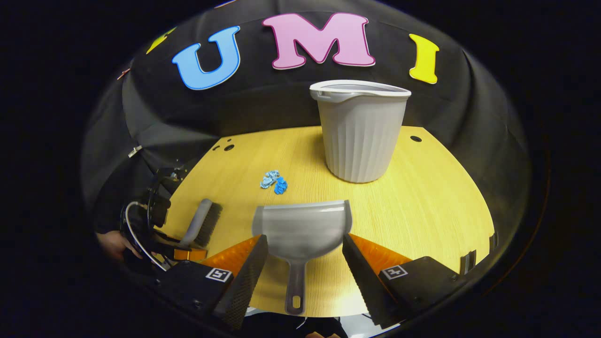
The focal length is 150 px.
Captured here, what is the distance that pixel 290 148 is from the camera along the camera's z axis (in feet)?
1.84

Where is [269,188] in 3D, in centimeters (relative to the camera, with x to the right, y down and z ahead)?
(-9.0, 5.1, 40.7)

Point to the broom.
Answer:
(202, 225)

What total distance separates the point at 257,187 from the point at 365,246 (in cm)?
36.2

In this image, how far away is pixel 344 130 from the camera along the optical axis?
26.6cm

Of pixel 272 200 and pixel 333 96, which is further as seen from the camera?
pixel 272 200

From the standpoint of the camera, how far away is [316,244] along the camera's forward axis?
0.872 feet

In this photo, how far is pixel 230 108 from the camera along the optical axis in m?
0.53

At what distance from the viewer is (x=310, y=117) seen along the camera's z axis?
57.8cm

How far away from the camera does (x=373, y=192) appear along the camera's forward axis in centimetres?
34.5

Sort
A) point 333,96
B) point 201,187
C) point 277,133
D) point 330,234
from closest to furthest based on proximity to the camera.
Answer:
point 333,96, point 330,234, point 201,187, point 277,133

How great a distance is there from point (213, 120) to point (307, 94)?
44.4 centimetres

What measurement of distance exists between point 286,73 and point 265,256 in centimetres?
56.8

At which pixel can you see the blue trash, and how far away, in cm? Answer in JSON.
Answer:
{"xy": [281, 187], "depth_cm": 37.2}

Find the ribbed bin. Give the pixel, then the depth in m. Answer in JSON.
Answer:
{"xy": [361, 131], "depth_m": 0.247}

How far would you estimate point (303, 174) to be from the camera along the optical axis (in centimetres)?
44.0

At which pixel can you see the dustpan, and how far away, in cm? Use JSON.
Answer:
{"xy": [301, 230], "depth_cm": 29.4}

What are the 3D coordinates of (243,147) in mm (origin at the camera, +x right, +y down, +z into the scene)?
(-253, -127, 616)

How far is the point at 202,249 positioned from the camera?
0.26 metres

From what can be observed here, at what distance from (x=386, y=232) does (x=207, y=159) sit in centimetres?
72.2
